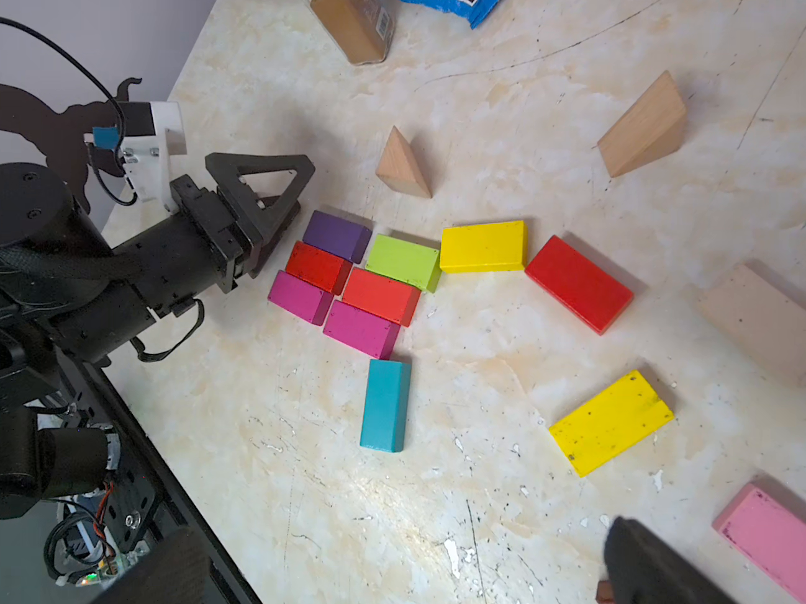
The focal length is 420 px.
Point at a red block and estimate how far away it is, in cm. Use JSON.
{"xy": [577, 283], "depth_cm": 26.5}
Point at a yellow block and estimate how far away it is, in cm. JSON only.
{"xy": [627, 409], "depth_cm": 23.8}
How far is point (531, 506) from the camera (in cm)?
26.4
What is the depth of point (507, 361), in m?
0.290
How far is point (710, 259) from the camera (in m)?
0.248
